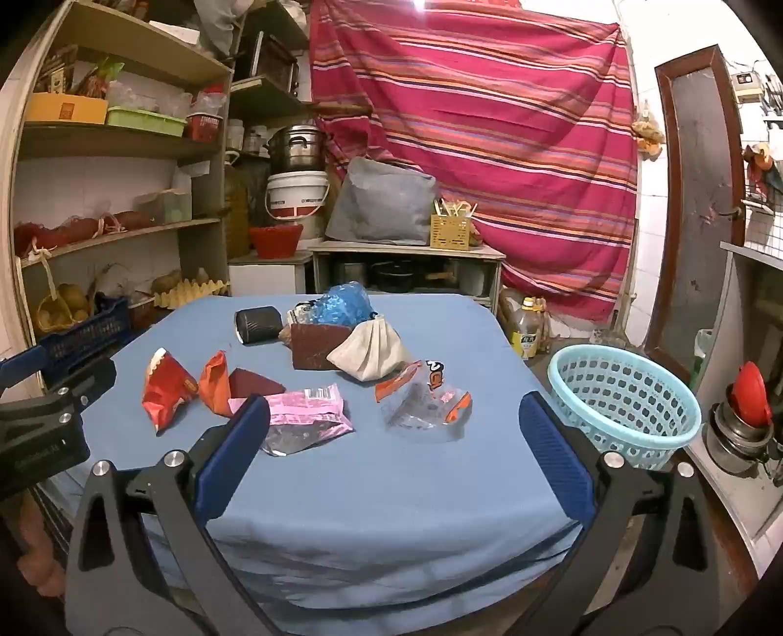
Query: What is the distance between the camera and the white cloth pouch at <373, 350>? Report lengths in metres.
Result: Around 0.378 m.
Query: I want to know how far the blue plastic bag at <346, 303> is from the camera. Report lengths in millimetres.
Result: Roughly 417 mm.
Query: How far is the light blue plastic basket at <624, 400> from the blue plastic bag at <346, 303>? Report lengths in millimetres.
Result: Roughly 492 mm in a straight line.
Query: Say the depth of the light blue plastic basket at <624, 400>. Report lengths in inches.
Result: The depth is 15.3 in.
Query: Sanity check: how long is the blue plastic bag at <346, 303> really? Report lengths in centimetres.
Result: It's 9.1 cm long.
